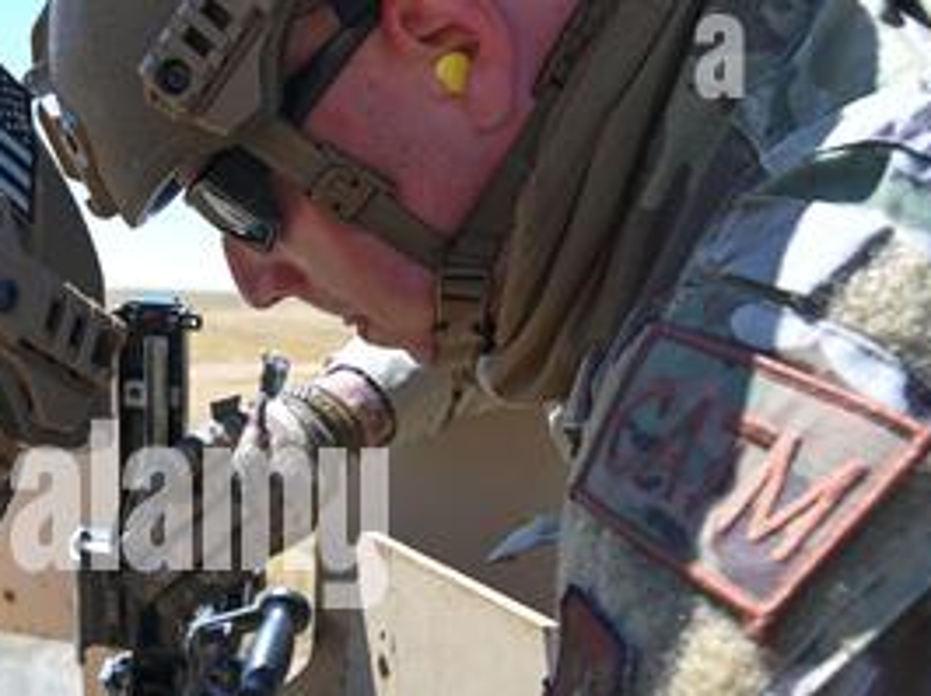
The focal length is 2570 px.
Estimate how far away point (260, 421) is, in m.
1.864
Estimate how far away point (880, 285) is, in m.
0.972
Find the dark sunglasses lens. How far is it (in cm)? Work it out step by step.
Position in the image: (239, 201)
Edges: (211, 162), (271, 246)
Size in pixels = sqrt((271 - 211)**2 + (246 - 162)**2) = 103 px
Actual size ~ 5.3 cm
Depth = focal length * actual size / size in pixels = 2570 * 5.3 / 103 = 132.2 cm
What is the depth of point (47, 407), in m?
1.194
